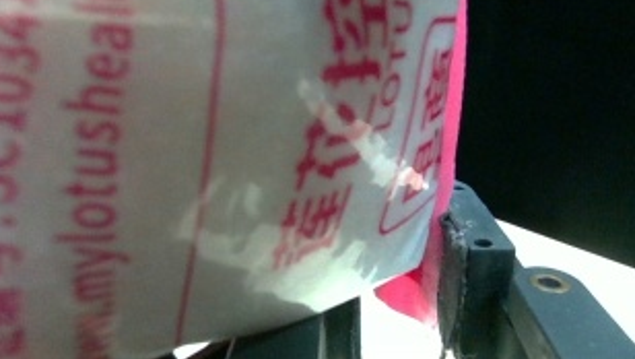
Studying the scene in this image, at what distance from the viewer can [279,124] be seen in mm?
49

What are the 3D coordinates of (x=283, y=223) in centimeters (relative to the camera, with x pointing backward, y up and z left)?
(-5.6, -0.5, 0.4)

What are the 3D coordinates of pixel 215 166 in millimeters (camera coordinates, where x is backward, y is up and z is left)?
(-48, 1, 11)

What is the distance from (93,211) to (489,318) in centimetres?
6.4

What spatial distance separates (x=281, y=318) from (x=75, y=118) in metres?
0.037

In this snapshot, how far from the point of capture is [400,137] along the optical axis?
0.060 meters

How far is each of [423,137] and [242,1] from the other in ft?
0.106

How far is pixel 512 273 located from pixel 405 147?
0.032m

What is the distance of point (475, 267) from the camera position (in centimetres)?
7.3

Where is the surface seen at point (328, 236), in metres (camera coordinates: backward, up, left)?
(-0.061, -0.008, -0.002)

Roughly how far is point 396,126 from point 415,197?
0.014 m

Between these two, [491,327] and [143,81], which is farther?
[491,327]

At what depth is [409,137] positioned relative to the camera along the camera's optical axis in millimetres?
61

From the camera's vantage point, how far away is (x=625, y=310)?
237 mm

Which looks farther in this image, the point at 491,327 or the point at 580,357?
the point at 491,327

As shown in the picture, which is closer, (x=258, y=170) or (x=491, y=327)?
(x=258, y=170)

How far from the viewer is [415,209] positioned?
0.230 ft

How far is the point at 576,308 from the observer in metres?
0.064

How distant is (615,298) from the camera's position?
248 millimetres

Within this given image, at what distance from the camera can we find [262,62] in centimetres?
4.5
